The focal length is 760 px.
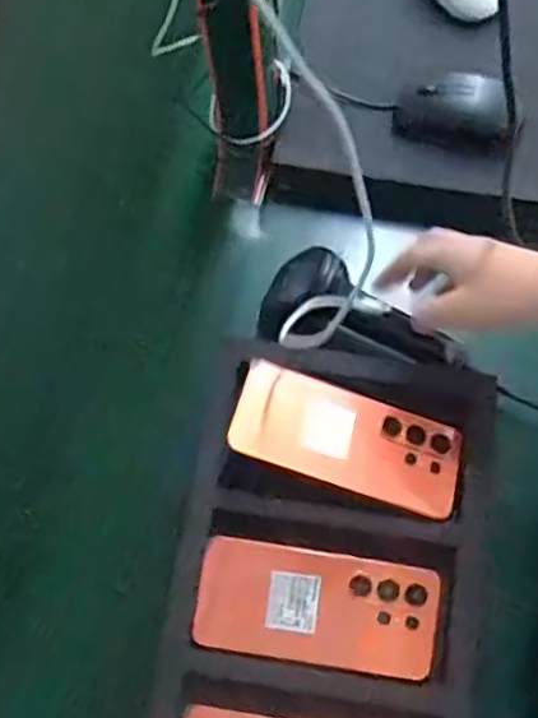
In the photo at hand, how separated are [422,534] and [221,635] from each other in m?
0.16

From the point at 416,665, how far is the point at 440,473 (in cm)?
13.7

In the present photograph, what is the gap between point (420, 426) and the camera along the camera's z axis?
0.57 m

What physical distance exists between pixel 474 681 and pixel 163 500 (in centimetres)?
25.6

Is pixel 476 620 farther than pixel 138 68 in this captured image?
No

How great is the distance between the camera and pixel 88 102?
62.3 cm

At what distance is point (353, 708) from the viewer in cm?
50.5

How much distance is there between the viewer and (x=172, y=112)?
0.64 metres

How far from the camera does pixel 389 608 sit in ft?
1.71

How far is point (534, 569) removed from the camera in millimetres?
521

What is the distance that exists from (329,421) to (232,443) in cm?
7.5

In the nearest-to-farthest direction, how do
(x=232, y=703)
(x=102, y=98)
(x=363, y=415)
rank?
(x=232, y=703) < (x=363, y=415) < (x=102, y=98)

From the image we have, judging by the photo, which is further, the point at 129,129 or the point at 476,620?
the point at 129,129

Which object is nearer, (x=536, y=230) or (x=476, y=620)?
(x=476, y=620)

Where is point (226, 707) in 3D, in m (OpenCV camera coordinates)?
(-0.030, 0.241, 0.505)

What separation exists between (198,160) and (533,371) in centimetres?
33.6

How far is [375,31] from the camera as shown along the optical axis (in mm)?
829

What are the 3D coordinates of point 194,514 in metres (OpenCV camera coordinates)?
(-0.055, 0.115, 0.551)

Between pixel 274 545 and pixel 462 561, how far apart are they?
134mm

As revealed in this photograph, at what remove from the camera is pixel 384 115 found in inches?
26.75

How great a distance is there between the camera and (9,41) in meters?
0.58

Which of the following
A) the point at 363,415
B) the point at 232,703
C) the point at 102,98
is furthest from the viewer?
the point at 102,98

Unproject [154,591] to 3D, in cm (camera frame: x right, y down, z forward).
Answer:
(-8.1, 16.5, 52.7)
